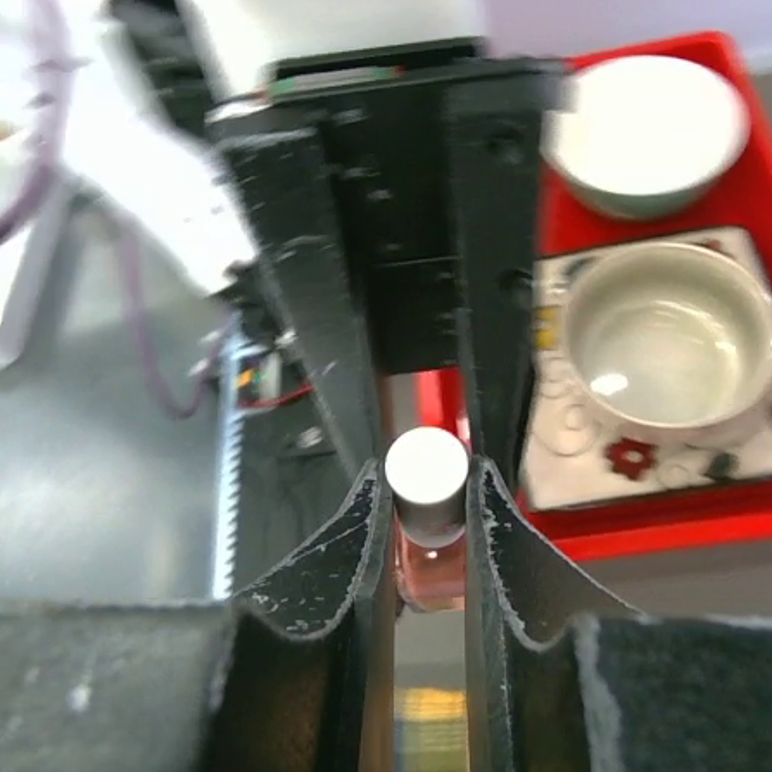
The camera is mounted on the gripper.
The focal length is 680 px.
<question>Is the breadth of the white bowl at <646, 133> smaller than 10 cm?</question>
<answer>no</answer>
